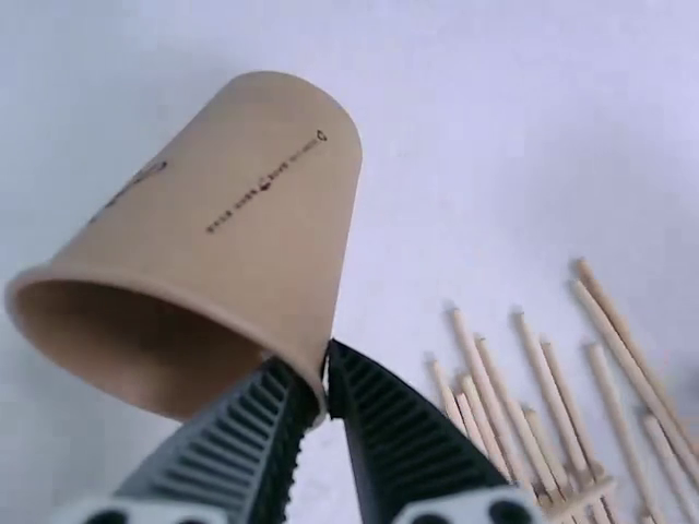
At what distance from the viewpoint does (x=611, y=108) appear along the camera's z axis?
234 mm

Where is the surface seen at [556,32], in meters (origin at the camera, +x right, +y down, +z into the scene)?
(0.099, -0.111, 0.238)

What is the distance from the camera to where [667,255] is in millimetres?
229

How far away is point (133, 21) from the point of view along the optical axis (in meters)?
0.243

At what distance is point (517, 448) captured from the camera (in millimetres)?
225

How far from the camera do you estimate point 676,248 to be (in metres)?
0.230

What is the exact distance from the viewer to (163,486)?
0.080 m

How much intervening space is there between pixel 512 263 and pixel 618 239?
50 millimetres

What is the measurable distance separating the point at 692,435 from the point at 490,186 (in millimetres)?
146

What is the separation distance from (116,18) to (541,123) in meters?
0.213

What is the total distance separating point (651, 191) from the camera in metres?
0.231

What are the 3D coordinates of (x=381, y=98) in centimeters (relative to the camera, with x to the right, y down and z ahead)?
(1.5, -7.9, 23.8)

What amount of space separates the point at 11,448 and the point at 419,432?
23.1cm

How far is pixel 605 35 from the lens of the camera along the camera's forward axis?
0.237 meters

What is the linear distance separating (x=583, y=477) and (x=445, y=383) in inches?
2.87

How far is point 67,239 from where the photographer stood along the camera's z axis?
238 millimetres

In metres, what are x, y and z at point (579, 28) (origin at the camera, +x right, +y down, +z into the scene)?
(0.110, -0.112, 0.237)

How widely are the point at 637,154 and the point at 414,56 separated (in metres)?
0.115
